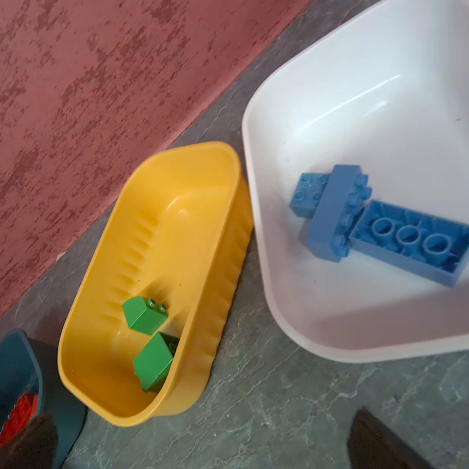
To hide the blue lego at column 425, row 244, which half of the photo should you cover, the left or right? Answer: Right.
To centre the blue lego at column 425, row 244 in view, should the wrist camera pan right or left? Answer: Right.
